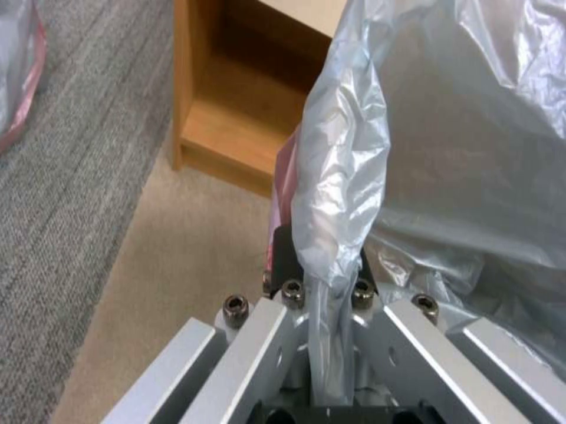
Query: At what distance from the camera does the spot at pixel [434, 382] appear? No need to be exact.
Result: ~7 centimeters
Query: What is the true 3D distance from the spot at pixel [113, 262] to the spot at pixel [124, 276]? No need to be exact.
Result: ~2 centimeters
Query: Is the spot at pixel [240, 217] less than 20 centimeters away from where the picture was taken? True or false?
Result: false
